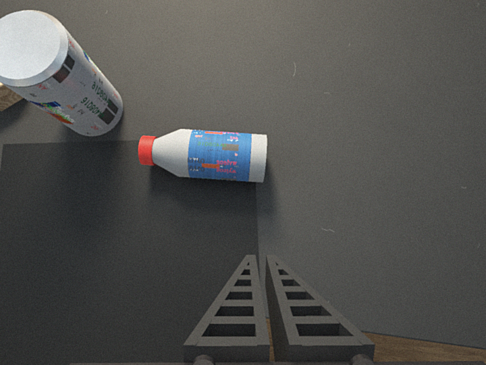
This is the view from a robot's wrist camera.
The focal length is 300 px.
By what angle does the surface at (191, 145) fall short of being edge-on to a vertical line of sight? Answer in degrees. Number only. 86
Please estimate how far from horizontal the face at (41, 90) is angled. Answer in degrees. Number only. 90
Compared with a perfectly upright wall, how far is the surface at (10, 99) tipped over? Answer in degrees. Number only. 0
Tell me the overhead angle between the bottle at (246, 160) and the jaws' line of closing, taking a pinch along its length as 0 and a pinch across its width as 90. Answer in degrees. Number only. 4
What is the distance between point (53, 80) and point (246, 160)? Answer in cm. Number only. 17.2
